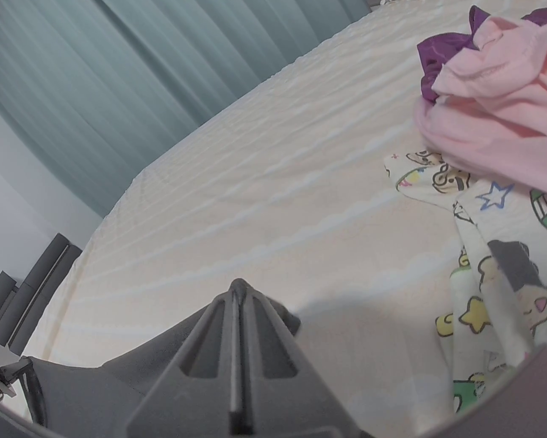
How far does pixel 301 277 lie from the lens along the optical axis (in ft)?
0.671

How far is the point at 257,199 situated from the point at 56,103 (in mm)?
1983

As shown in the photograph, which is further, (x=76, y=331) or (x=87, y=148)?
(x=87, y=148)

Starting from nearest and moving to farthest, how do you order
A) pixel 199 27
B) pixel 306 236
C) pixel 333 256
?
pixel 333 256 < pixel 306 236 < pixel 199 27

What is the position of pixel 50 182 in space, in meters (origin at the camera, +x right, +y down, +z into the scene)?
(-2.275, -0.273, 1.524)

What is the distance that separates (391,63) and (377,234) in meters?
0.357

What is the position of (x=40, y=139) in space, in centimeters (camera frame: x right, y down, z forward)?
(-212.4, -64.4, 122.6)

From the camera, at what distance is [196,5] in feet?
2.569

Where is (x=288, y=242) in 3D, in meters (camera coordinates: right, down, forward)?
(0.016, 0.025, 0.238)

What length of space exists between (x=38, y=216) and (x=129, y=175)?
112.6 cm

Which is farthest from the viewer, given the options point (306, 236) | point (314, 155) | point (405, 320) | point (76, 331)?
point (76, 331)

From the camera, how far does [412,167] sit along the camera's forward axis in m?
0.184

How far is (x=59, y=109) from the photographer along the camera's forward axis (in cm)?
107.6

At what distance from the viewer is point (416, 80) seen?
26.4cm

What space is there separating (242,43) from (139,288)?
1.254 meters

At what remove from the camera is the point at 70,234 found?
1.663 metres

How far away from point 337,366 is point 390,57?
0.500 metres

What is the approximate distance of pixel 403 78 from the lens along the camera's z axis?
0.287m

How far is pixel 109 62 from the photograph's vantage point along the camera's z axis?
92.4 centimetres

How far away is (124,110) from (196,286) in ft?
5.061

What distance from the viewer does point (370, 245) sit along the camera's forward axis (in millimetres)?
186

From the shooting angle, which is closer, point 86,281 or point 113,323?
point 113,323

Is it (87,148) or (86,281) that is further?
(87,148)
